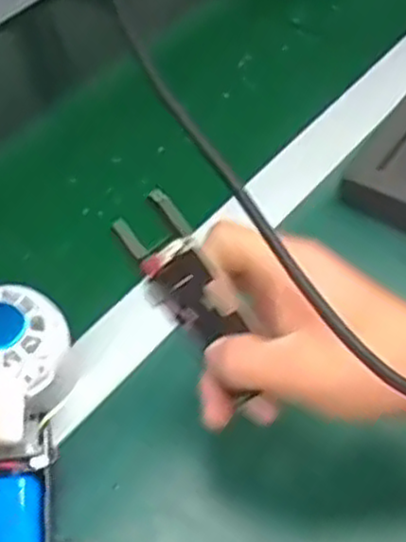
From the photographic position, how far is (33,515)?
33.9cm

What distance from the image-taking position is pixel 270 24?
633mm

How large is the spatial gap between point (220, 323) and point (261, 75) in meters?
0.33

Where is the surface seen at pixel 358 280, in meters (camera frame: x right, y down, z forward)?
(0.068, 0.005, 0.319)

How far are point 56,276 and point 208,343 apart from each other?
179 mm

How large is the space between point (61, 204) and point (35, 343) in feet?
0.58

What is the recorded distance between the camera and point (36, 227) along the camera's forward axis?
0.51 meters

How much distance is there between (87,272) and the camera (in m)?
0.48

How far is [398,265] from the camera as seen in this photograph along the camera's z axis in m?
0.49

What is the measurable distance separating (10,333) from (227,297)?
0.379 feet

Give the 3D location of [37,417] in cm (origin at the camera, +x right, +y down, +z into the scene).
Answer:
(-8.2, 7.3, 36.2)

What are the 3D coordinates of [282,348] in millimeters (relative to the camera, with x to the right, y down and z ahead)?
(34, 33, 309)

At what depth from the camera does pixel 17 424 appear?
1.173 ft

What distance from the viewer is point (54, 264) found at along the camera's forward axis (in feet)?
1.60

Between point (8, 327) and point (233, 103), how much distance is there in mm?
294

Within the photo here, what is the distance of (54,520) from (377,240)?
273 millimetres

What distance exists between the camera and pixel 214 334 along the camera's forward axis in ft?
1.09

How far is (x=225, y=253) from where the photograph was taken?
33.7 cm
